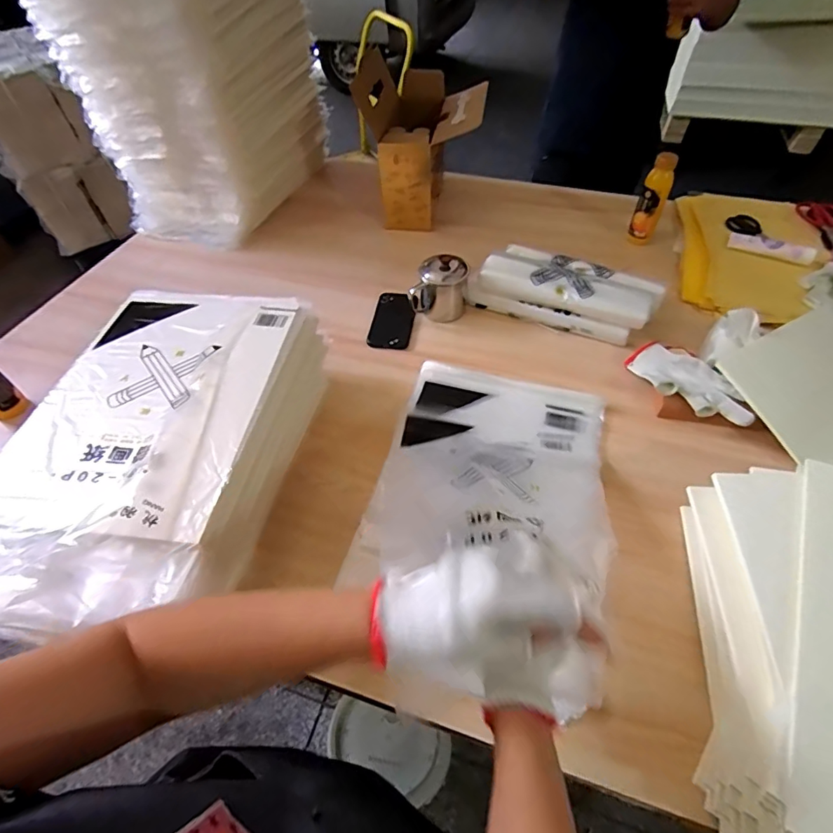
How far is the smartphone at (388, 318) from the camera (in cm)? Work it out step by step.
Edge pixels: (390, 292), (390, 349)
Real span across the line of sight ≈ 10.8 cm
Span in pixels = 349 − 292 = 57 px
Focal length ≈ 470 px
Depth = focal length × real span ÷ span in pixels = 470 × 10.8 ÷ 57 = 89.1 cm
